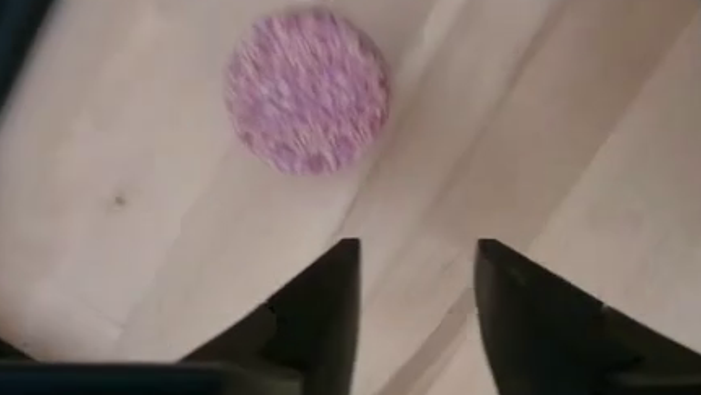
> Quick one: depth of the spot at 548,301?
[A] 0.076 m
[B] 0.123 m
A
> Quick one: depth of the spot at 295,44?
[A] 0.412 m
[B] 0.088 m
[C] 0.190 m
C
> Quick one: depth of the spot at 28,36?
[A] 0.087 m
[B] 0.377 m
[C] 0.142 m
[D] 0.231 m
D
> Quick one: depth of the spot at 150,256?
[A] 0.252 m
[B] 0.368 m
A
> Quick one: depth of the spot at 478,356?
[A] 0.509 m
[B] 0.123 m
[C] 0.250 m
C
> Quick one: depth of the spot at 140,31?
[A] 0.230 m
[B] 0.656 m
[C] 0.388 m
A
